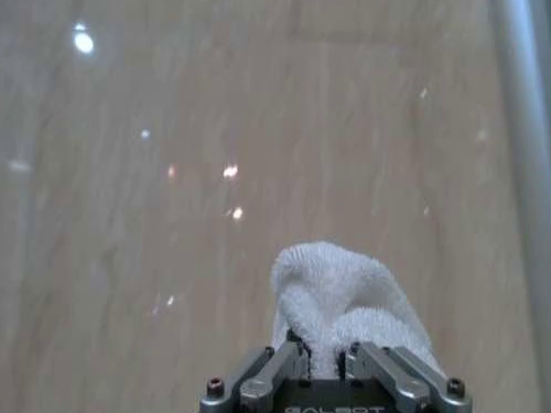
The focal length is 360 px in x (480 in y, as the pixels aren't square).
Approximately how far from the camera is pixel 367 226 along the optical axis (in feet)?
1.014

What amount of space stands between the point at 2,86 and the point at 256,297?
0.879 feet

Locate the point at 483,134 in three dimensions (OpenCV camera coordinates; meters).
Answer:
(0.202, -0.053, 0.329)

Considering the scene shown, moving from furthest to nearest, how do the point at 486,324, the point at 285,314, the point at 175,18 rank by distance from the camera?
the point at 175,18 → the point at 486,324 → the point at 285,314

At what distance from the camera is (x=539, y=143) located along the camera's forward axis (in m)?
0.298

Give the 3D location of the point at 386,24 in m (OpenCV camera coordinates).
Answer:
(0.114, -0.139, 0.357)

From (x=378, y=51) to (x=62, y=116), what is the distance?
298 millimetres

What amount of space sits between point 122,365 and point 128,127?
0.154 m

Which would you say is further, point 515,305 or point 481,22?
point 481,22

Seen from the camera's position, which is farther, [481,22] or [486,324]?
[481,22]

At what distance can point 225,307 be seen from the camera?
29.3cm

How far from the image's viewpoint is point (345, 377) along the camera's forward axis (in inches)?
6.45

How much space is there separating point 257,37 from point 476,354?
295 millimetres

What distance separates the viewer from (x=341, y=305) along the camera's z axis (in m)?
0.180

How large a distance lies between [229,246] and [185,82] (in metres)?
0.126

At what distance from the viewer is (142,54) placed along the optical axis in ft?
1.137

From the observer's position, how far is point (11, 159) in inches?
12.68

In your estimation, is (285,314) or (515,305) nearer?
(285,314)

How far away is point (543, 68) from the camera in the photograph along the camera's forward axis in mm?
312

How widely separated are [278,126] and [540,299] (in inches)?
10.11

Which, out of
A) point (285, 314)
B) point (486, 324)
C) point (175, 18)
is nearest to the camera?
point (285, 314)

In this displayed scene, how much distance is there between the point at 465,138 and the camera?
329mm

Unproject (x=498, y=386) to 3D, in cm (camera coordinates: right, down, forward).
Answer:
(18.7, 11.3, 27.8)
